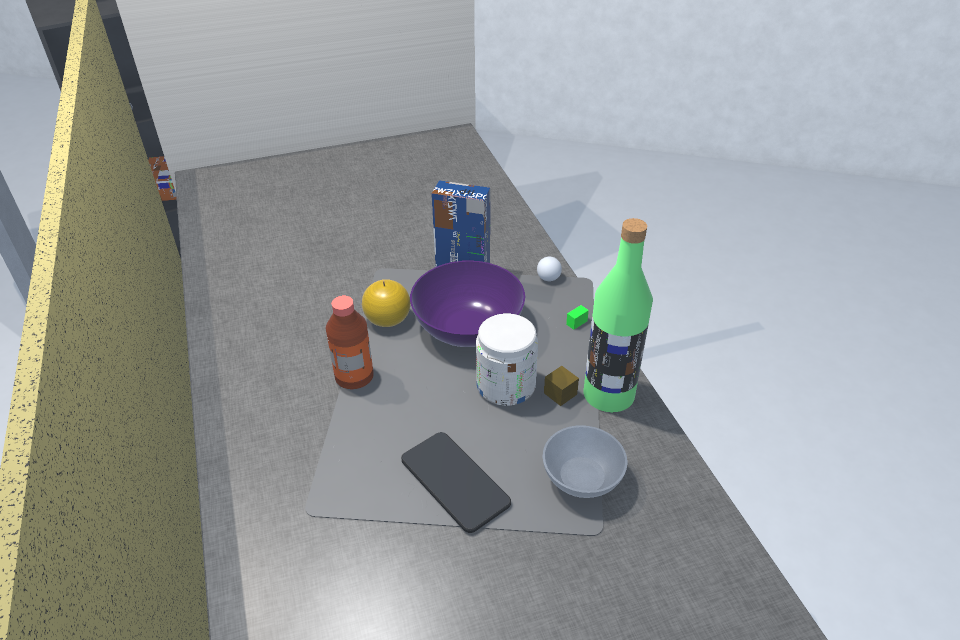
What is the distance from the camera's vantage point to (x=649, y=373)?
2454mm

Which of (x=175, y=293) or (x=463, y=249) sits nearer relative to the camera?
(x=463, y=249)

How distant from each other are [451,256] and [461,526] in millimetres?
490

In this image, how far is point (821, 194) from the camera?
3.227 m

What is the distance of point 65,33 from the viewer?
1720mm

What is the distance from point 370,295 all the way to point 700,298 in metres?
1.785

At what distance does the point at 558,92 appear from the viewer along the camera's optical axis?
11.290 feet

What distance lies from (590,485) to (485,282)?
1.352ft

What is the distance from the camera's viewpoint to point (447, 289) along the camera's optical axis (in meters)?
1.286

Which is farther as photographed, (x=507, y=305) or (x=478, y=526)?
(x=507, y=305)

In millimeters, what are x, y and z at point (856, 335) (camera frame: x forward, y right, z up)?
(2581, 1258, -52)

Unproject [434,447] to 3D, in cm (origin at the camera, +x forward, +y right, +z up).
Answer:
(106.2, -6.3, -17.5)

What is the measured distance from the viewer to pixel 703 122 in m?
3.362

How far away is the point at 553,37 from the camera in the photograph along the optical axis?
3.286 meters

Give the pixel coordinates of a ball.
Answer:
(549, 269)

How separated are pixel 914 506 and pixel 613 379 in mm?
1464

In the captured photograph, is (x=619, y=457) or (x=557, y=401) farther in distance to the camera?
(x=557, y=401)

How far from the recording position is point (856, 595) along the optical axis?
188.6 cm

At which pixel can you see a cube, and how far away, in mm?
(561, 385), 1112 mm
